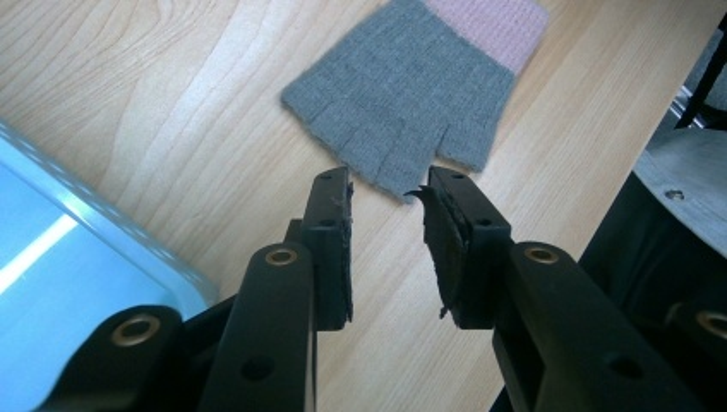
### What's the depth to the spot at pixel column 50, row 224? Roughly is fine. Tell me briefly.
Estimated at 7 inches.

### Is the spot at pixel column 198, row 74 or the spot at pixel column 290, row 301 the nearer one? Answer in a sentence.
The spot at pixel column 290, row 301 is closer.

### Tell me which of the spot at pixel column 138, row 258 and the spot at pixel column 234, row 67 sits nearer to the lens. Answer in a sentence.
The spot at pixel column 138, row 258 is nearer the lens.

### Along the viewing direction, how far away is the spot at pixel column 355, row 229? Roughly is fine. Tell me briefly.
Roughly 8 inches.

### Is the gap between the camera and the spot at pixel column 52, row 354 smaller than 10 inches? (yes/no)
yes

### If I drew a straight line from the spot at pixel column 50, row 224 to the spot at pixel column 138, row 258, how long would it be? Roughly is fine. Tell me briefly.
roughly 4 inches

